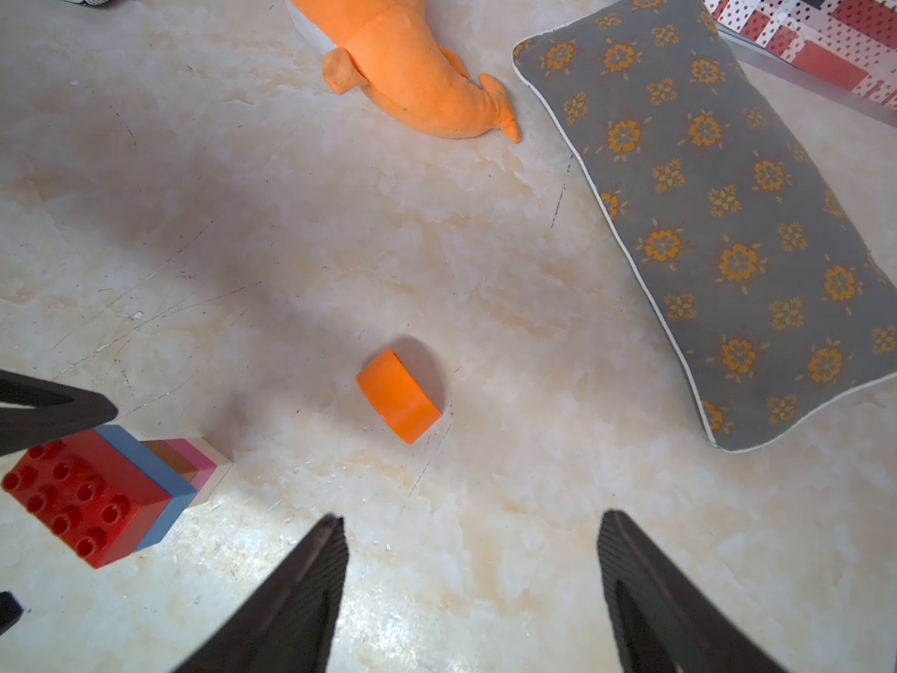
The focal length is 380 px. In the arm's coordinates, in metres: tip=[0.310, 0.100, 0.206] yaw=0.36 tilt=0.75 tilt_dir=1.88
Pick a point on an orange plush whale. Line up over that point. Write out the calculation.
Orange plush whale: pixel (388, 57)
Spot straight below the gripper: (458, 483)
Error right in the picture ≈ -0.061 m
Error up in the picture ≈ 0.293 m
Picture right, in the arm's axes = (cos(yaw), sin(yaw)) = (cos(0.36), sin(0.36)) = (0.936, 0.352)
Picture up, in the arm's axes = (-sin(yaw), cos(yaw)) = (-0.352, 0.936)
Move = error right × picture right + error up × picture up = -0.061 × (0.936, 0.352) + 0.293 × (-0.352, 0.936) = (-0.160, 0.253) m
Goal = tip + move = (0.310, 0.100) + (-0.160, 0.253) = (0.150, 0.353) m
Length of the move = √((-0.160)² + 0.253²) = 0.299 m
Lined up already (within 0.02 m)? 0.299 ≥ 0.02, so no
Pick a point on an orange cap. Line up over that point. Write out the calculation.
Orange cap: pixel (395, 396)
Spot straight below the gripper: (458, 483)
Error right in the picture ≈ -0.044 m
Error up in the picture ≈ 0.055 m
Picture right, in the arm's axes = (cos(yaw), sin(yaw)) = (cos(0.36), sin(0.36)) = (0.936, 0.352)
Picture up, in the arm's axes = (-sin(yaw), cos(yaw)) = (-0.352, 0.936)
Move = error right × picture right + error up × picture up = -0.044 × (0.936, 0.352) + 0.055 × (-0.352, 0.936) = (-0.061, 0.036) m
Goal = tip + move = (0.310, 0.100) + (-0.061, 0.036) = (0.249, 0.136) m
Length of the move = √((-0.061)² + 0.036²) = 0.071 m
Lined up already (within 0.02 m)? 0.071 ≥ 0.02, so no
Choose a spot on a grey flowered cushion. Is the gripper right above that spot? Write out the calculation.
Grey flowered cushion: pixel (787, 321)
Spot straight below the gripper: (458, 483)
Error right in the picture ≈ 0.226 m
Error up in the picture ≈ 0.105 m
Picture right, in the arm's axes = (cos(yaw), sin(yaw)) = (cos(0.36), sin(0.36)) = (0.936, 0.352)
Picture up, in the arm's axes = (-sin(yaw), cos(yaw)) = (-0.352, 0.936)
Move = error right × picture right + error up × picture up = 0.226 × (0.936, 0.352) + 0.105 × (-0.352, 0.936) = (0.175, 0.178) m
Goal = tip + move = (0.310, 0.100) + (0.175, 0.178) = (0.485, 0.278) m
Length of the move = √(0.175² + 0.178²) = 0.250 m
Lined up (within 0.02 m)? 0.250 ≥ 0.02, so no
